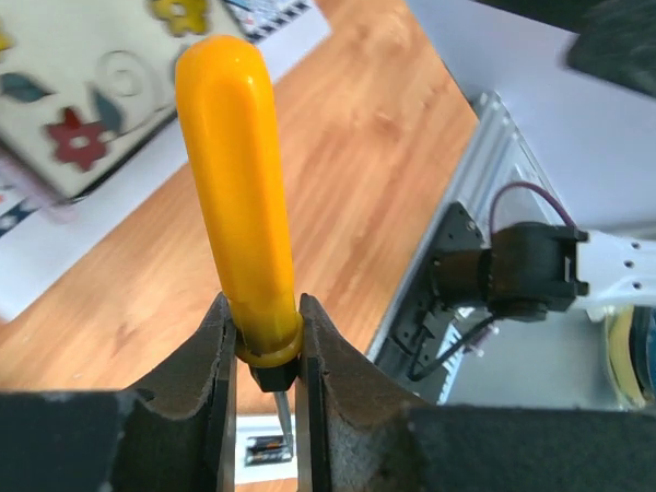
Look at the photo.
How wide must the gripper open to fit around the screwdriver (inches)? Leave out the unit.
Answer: 0.6
